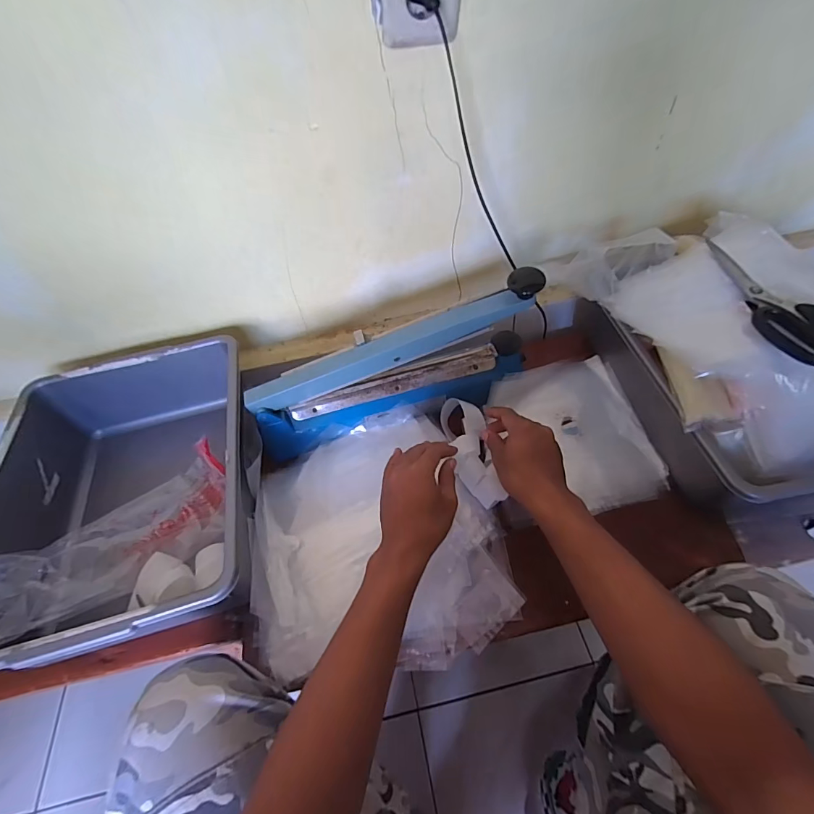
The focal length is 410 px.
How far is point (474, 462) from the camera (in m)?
0.543
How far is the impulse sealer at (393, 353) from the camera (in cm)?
55.7
